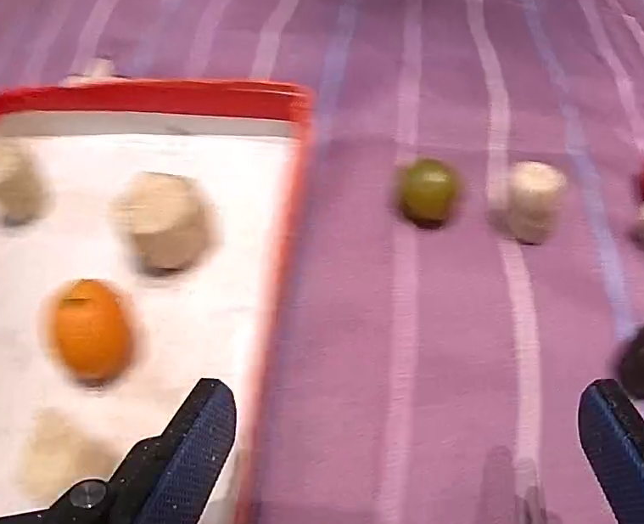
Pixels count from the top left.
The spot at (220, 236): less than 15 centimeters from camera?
no
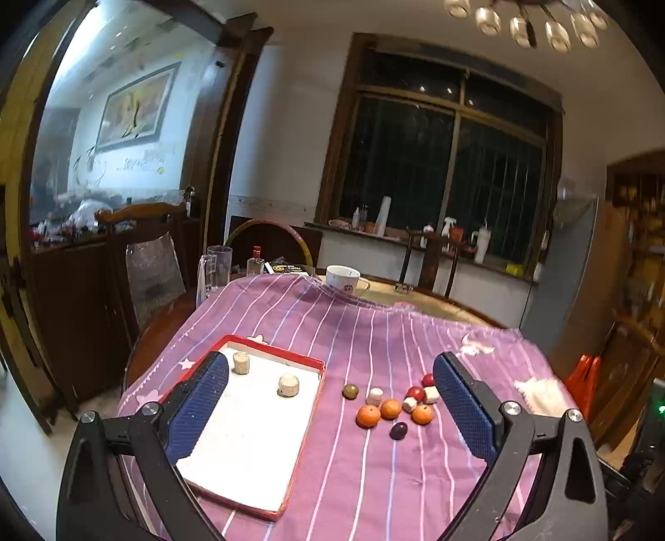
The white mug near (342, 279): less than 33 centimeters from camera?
no
